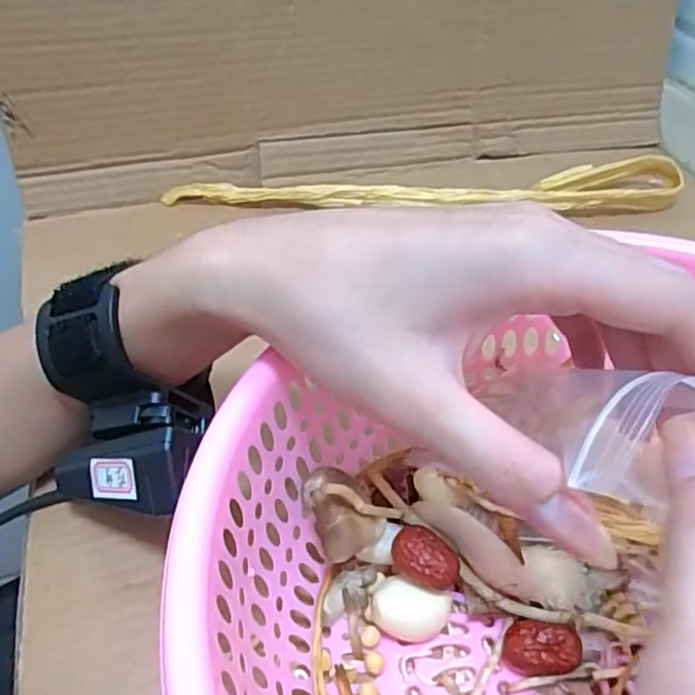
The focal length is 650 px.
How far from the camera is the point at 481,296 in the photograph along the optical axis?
179 mm

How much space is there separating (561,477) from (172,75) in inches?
13.76

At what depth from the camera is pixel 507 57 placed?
467 mm

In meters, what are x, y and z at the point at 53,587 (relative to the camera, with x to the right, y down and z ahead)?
(-0.113, 0.093, 0.251)

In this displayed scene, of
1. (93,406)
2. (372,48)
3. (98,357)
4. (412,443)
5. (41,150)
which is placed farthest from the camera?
(372,48)

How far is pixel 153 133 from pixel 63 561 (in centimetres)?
27.3

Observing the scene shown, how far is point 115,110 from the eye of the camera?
0.401m

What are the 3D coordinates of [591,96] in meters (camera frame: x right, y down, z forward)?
(0.185, -0.190, 0.493)

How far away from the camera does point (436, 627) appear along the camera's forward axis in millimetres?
232

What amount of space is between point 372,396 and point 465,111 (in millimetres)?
353

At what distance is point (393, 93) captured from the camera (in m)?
0.461

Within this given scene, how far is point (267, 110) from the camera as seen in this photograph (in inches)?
17.19

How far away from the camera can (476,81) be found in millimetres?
469

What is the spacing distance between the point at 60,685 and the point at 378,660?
110 mm

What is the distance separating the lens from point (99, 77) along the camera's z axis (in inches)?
15.32

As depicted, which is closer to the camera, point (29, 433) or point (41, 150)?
point (29, 433)

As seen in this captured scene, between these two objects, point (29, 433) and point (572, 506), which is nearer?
point (572, 506)

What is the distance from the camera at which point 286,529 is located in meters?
0.231

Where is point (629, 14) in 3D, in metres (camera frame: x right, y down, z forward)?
(0.205, -0.241, 0.473)

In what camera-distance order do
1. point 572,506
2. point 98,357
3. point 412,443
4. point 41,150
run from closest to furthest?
point 572,506, point 98,357, point 412,443, point 41,150

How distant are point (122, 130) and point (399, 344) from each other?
30.5 cm

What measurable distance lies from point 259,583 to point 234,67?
0.332m

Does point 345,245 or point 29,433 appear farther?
point 29,433
